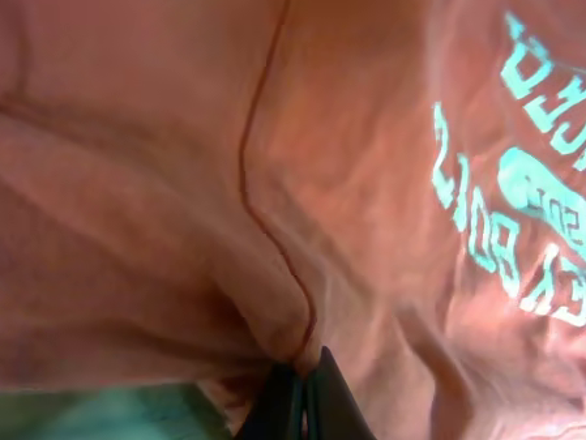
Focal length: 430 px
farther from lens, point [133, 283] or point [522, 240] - Point [522, 240]
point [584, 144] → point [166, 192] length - 12.0 inches
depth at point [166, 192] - 4.4 inches
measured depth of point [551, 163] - 10.7 inches
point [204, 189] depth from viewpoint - 4.7 inches
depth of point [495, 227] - 8.5 inches
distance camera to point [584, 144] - 11.5 inches
